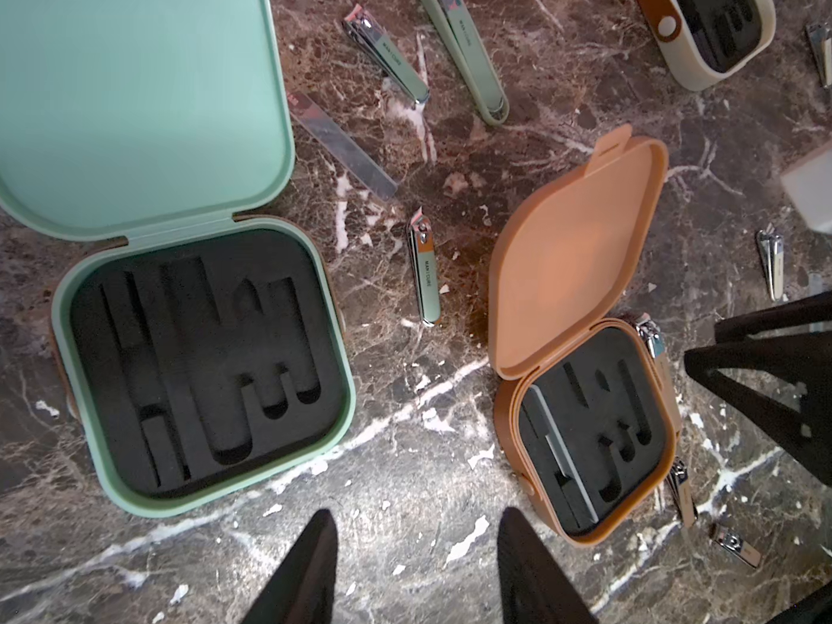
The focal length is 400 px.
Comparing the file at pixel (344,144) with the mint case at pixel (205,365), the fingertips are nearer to the mint case.
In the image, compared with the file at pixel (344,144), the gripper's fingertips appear lower.
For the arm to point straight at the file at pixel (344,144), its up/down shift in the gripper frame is 2.5 inches up.
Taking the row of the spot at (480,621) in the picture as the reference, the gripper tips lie above it.
